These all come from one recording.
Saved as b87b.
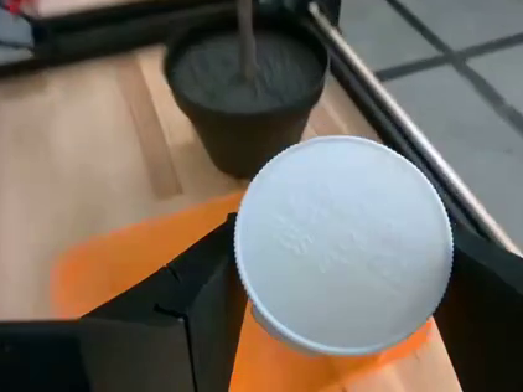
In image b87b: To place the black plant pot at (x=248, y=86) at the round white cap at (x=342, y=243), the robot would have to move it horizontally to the right in the image.
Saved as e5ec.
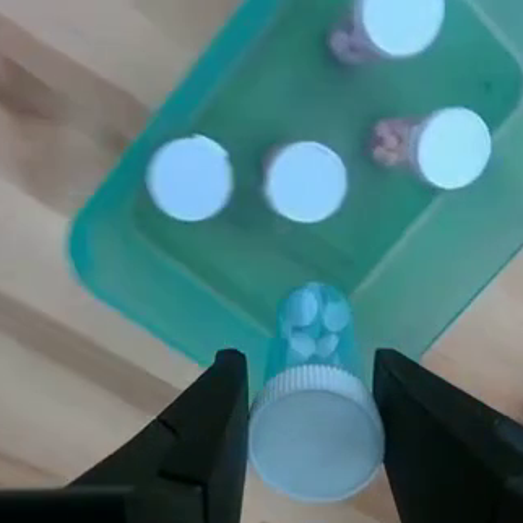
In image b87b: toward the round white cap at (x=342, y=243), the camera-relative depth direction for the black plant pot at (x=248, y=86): closer
